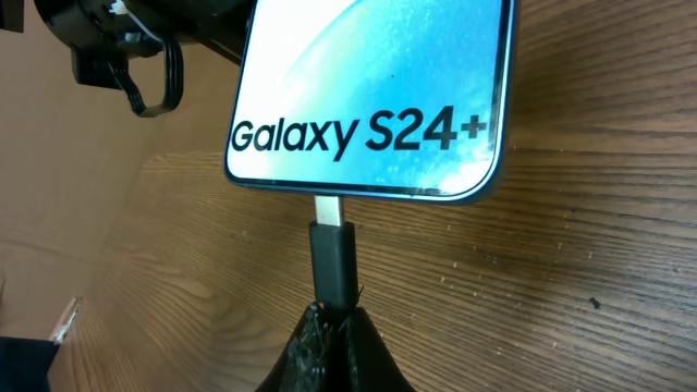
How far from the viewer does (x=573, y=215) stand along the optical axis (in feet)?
0.553

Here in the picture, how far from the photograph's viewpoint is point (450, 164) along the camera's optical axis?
0.222 feet

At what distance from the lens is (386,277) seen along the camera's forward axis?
0.736 feet

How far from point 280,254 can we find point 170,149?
0.406 metres

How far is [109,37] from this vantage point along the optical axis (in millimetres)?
171

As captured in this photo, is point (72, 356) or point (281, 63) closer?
point (281, 63)

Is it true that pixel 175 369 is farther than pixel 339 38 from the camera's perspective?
Yes

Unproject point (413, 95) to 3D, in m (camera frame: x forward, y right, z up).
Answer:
(0.074, 0.014, 0.021)

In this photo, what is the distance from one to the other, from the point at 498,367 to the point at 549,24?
7.88 inches

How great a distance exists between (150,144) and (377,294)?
2.018 ft

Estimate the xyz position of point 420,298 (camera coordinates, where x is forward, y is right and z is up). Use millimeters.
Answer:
(204, 44, -60)

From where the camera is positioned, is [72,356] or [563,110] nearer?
[563,110]

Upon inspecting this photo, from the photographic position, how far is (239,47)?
0.471 ft

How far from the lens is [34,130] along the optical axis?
1.818 feet

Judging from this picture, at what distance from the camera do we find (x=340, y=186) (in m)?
0.080

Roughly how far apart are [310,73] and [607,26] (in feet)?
0.634

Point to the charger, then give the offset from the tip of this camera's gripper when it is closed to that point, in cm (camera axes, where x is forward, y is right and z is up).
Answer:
(333, 261), offset (-0.9, -0.3, 1.9)

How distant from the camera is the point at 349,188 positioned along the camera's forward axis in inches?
3.09
